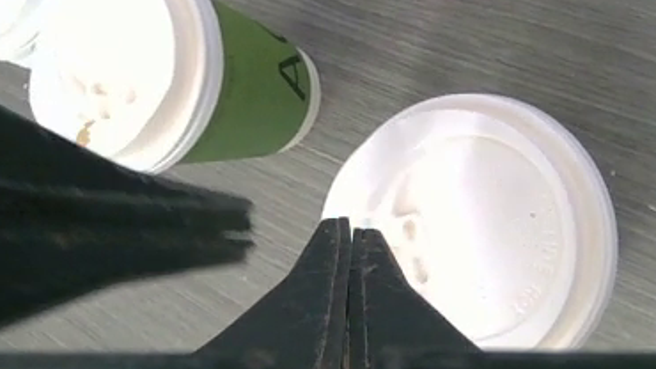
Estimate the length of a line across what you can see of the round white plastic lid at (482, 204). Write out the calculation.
True size ≈ 8.0 cm
Endpoints: (387, 124), (603, 305)
Size in pixels = √((603 - 387)² + (305 - 124)²) = 282 px
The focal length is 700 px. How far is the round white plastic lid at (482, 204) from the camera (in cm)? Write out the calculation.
Depth = focal length × true size / size in pixels = 700 × 8.0 / 282 = 19.9 cm
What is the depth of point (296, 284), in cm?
10.6
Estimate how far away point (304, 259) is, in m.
0.119
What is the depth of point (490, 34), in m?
0.320
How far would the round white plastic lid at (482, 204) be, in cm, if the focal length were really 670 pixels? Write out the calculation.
Depth = focal length × true size / size in pixels = 670 × 8.0 / 282 = 19.0 cm
